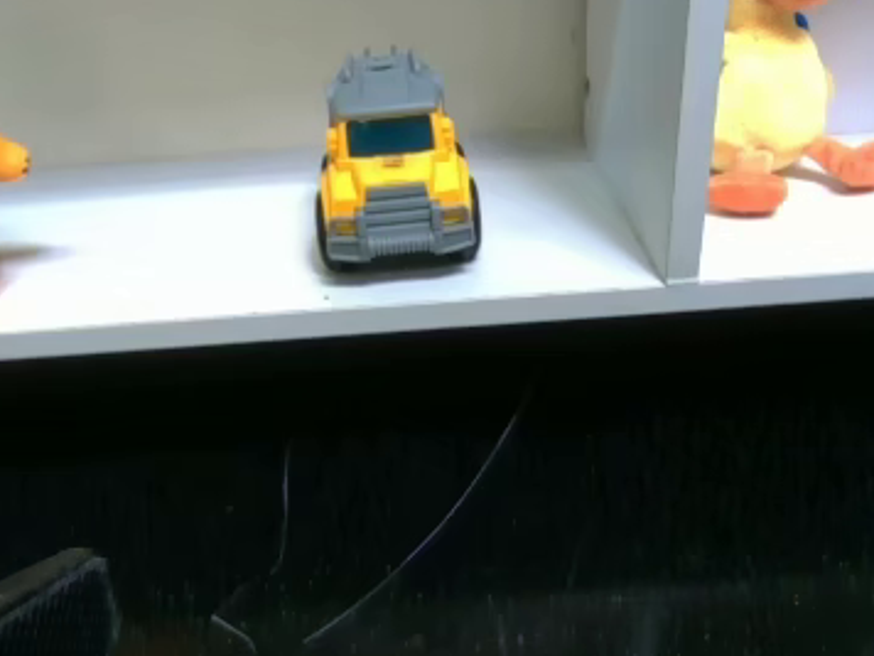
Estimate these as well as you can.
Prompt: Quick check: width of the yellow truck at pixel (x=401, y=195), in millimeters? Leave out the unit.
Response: 55

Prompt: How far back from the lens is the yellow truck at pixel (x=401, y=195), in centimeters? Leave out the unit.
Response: 29.9

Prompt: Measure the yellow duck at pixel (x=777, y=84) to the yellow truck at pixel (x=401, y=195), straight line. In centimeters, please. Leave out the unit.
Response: 17.0

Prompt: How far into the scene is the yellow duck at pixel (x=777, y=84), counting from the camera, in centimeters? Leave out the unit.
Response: 33.6

